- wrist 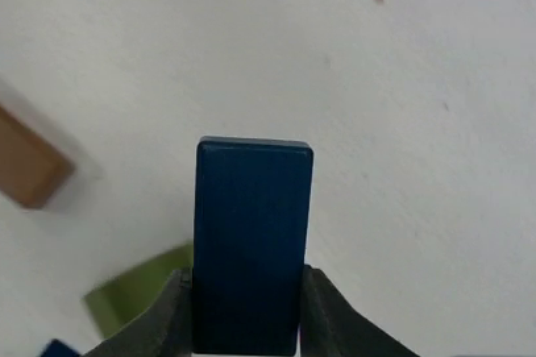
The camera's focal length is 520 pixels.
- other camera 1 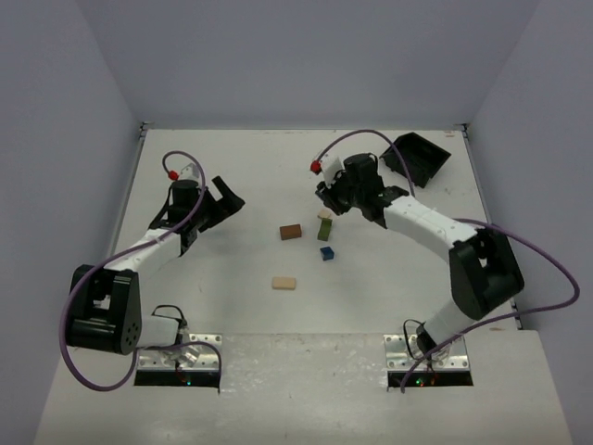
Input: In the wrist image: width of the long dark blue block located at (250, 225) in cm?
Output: 2.8 centimeters wide.
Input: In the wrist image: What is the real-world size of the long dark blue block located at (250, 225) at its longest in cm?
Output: It measures roughly 5.5 centimeters.
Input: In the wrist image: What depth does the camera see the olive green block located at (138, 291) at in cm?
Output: 25.2 centimeters, roughly.
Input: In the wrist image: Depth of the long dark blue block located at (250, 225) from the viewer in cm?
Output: Its depth is about 12.6 centimeters.
